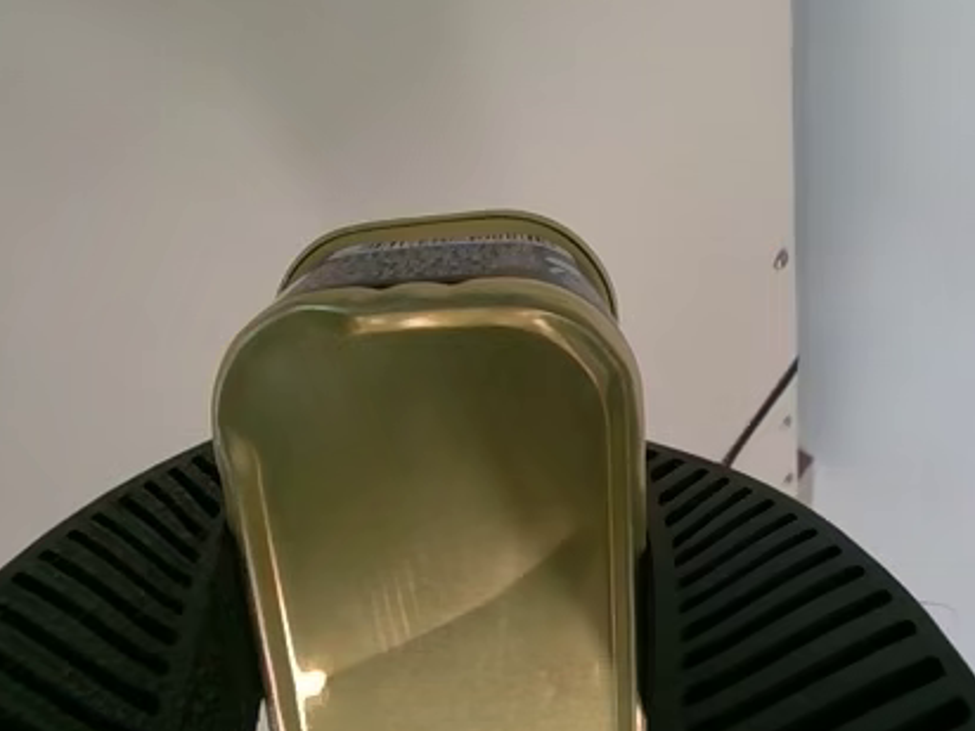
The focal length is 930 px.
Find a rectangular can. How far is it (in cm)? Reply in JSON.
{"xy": [431, 410], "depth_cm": 10.3}
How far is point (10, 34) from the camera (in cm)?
20.2
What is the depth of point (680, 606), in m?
0.098
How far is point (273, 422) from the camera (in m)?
0.104
